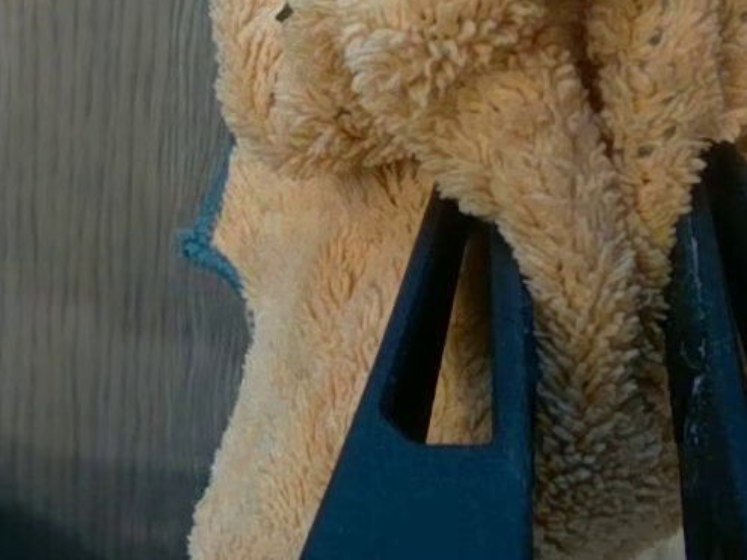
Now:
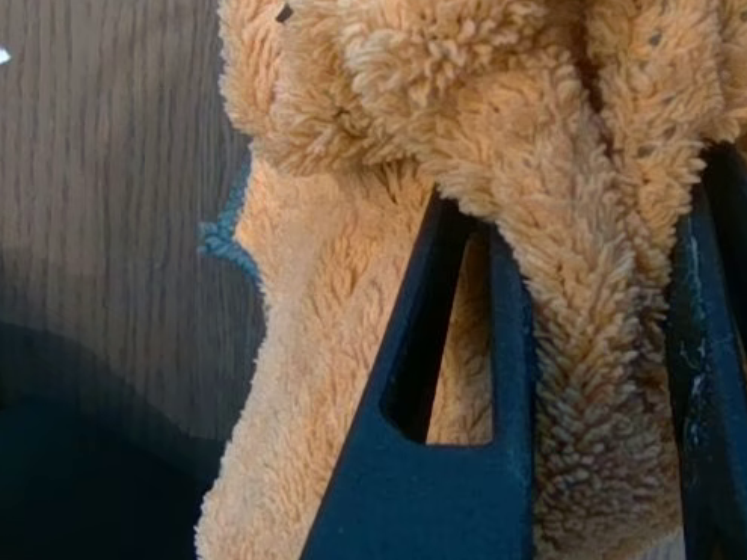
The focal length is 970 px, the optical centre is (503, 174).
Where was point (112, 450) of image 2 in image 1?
out of view
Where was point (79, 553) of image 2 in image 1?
out of view
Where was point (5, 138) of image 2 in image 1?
out of view
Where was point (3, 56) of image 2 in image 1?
out of view
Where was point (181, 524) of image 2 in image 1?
out of view
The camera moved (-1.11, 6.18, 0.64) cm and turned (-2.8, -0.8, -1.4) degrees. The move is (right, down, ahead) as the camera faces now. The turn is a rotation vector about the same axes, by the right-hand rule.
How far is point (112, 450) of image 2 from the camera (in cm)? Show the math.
Match in image 1: out of view, so can't triangulate
Estimated depth: about 48.6 cm
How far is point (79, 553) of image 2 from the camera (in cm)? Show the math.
Match in image 1: out of view, so can't triangulate
Estimated depth: about 40.8 cm
